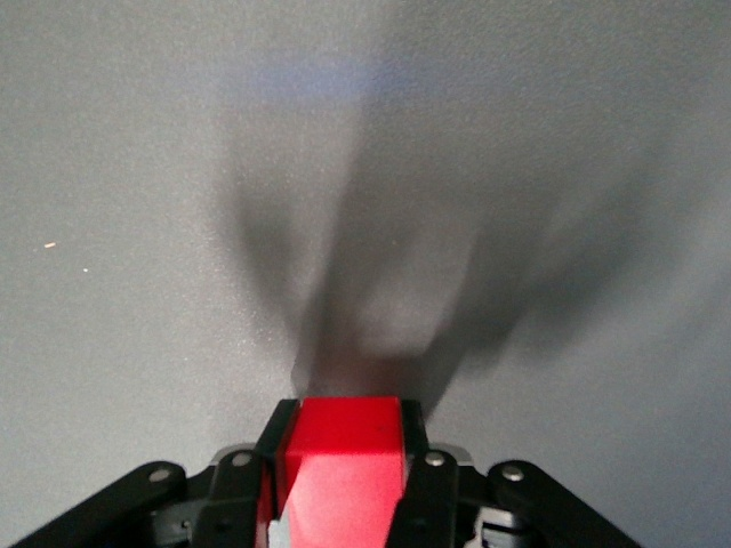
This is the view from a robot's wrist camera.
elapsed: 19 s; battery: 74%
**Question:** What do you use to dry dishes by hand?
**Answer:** A dish towel

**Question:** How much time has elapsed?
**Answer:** 19 s

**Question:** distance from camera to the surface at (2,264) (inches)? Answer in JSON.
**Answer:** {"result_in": 5.5}

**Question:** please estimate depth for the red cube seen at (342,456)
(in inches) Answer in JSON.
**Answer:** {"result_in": 4.9}

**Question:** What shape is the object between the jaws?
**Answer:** It is a block with flat faces and straight edges.

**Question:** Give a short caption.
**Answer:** Gripper holding a red block over a grey surface

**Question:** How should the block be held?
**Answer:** Grip it firmly on opposite flat sides.

